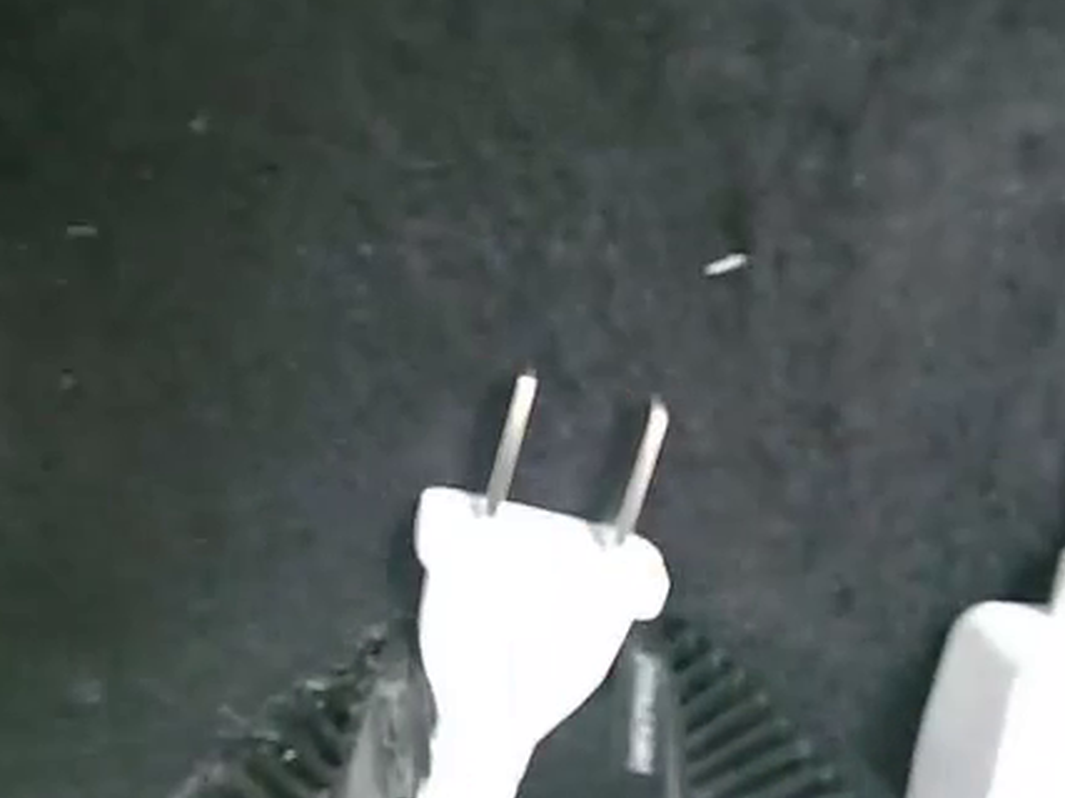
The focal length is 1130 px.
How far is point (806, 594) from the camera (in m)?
0.117
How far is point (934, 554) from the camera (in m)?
0.116
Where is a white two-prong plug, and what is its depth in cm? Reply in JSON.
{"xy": [537, 594], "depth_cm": 11.0}
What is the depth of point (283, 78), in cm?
9.7
